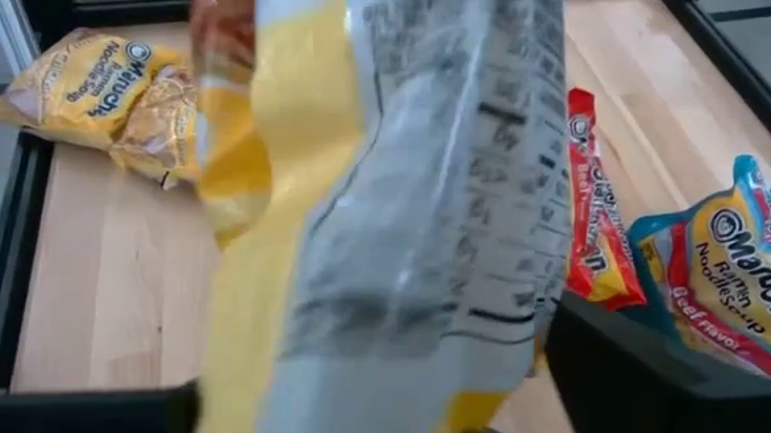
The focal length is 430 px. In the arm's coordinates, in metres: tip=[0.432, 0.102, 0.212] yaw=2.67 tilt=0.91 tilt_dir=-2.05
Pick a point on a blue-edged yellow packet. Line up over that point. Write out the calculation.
Blue-edged yellow packet: at (736, 283)
Going straight down, the gripper lands at: (457, 305)
Error right in the image ≈ 0.182 m
Error up in the image ≈ 0.065 m
Image right, in the arm's axes = (cos(yaw), sin(yaw)) = (cos(2.67), sin(2.67)) = (-0.891, 0.454)
Image up, in the arm's axes = (-sin(yaw), cos(yaw)) = (-0.454, -0.891)
Move = error right × image right + error up × image up = 0.182 × (-0.891, 0.454) + 0.065 × (-0.454, -0.891) = (-0.192, 0.025) m
Goal = tip + move = (0.432, 0.102) + (-0.192, 0.025) = (0.240, 0.127) m
Length of the move = √((-0.192)² + 0.025²) = 0.194 m
Lined up before moving (within 0.02 m)? 0.194 ≥ 0.02, so no
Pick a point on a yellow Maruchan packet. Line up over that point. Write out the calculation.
Yellow Maruchan packet: at (71, 96)
Going straight down, the gripper lands at: (457, 305)
Error right in the image ≈ -0.305 m
Error up in the image ≈ 0.243 m
Image right, in the arm's axes = (cos(yaw), sin(yaw)) = (cos(2.67), sin(2.67)) = (-0.891, 0.454)
Image up, in the arm's axes = (-sin(yaw), cos(yaw)) = (-0.454, -0.891)
Move = error right × image right + error up × image up = -0.305 × (-0.891, 0.454) + 0.243 × (-0.454, -0.891) = (0.161, -0.355) m
Goal = tip + move = (0.432, 0.102) + (0.161, -0.355) = (0.593, -0.253) m
Length of the move = √(0.161² + (-0.355)²) = 0.390 m
Lined up before moving (within 0.02 m)? 0.390 ≥ 0.02, so no
